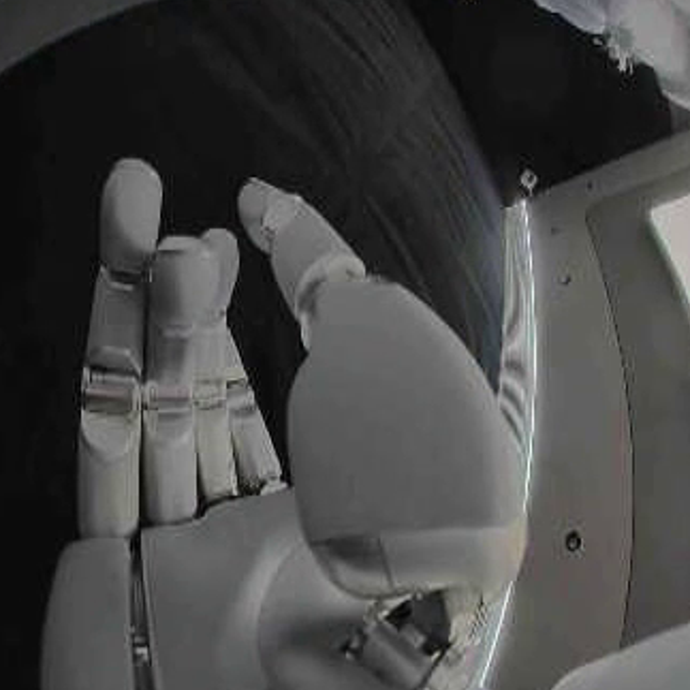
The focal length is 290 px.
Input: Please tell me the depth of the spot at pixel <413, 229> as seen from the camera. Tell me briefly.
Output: The depth is 1.10 m.
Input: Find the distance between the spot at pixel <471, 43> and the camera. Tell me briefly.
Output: It's about 1.86 m away.
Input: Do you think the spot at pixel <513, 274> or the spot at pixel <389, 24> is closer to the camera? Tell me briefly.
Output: The nearer one is the spot at pixel <389, 24>.
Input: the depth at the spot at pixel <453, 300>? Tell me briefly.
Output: It's roughly 1.29 m from the lens.
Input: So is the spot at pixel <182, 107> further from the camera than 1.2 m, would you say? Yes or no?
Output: no
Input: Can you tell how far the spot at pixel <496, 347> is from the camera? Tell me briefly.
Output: 1.70 m, roughly.
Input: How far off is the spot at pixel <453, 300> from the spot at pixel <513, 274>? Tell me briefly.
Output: Looks like 1.29 m.
